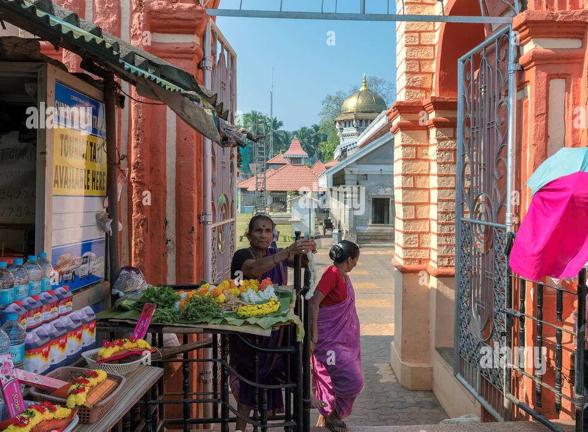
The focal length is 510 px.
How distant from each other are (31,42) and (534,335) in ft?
15.3

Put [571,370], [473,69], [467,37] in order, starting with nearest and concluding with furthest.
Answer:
[571,370] → [473,69] → [467,37]

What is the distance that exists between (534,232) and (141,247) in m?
3.32

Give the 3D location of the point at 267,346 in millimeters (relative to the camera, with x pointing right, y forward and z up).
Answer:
(-196, 3881, -990)

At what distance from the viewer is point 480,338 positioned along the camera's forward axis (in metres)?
5.61

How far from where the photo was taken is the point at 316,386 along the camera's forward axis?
458 cm

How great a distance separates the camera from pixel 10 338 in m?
2.70

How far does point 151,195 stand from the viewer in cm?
477

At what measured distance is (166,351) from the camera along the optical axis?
3.77 metres

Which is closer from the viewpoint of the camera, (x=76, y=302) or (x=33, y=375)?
(x=33, y=375)

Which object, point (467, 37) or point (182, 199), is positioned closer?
point (182, 199)

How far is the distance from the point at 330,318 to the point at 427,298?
3.48 metres

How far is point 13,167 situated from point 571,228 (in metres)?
4.47

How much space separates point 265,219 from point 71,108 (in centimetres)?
166

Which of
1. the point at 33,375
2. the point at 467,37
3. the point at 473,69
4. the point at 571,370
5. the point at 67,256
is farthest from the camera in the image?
the point at 467,37

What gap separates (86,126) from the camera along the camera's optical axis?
392cm

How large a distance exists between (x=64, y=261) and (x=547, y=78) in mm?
4320

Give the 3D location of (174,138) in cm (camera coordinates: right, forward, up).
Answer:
(-109, 483, 71)

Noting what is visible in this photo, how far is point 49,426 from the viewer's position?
2151 mm

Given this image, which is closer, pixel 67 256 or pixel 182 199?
pixel 67 256

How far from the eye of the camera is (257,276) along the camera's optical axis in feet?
14.1

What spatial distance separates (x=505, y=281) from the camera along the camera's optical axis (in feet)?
15.9

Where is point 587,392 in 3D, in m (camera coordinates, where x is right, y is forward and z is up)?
(2.09, 3.50, -1.26)
